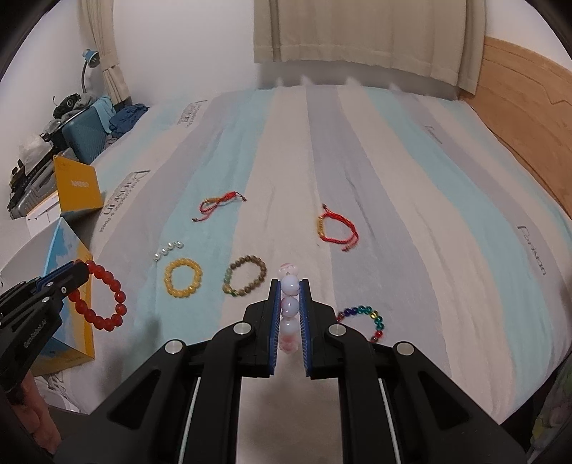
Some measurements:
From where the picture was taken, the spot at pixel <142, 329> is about 23.7 cm away.
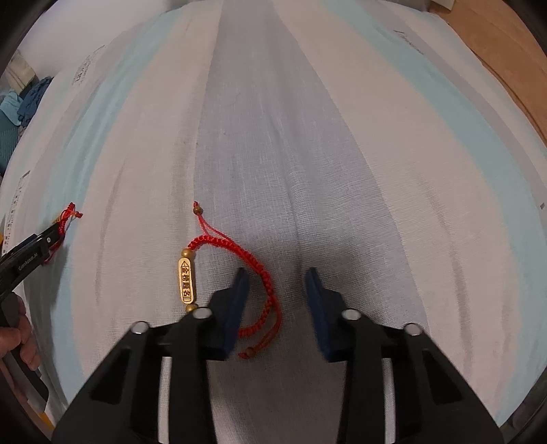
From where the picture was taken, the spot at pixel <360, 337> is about 6.4 cm away.
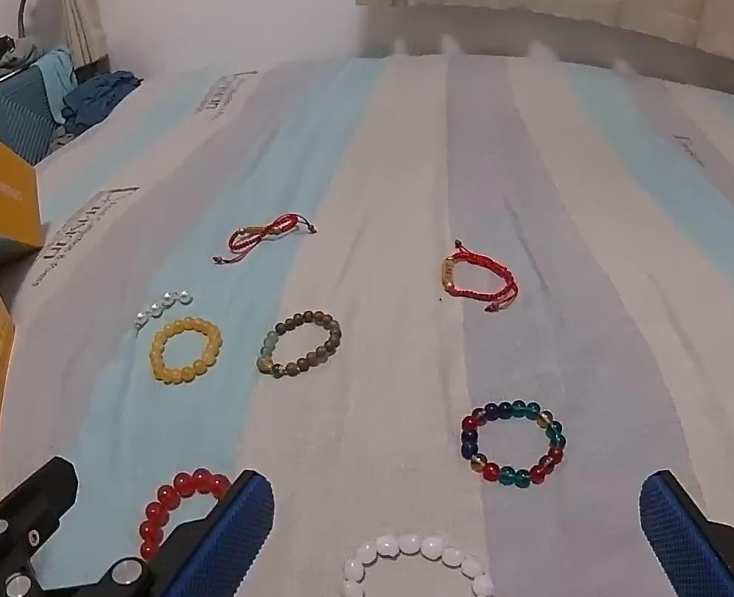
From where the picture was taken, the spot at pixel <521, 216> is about 47.0 cm away.
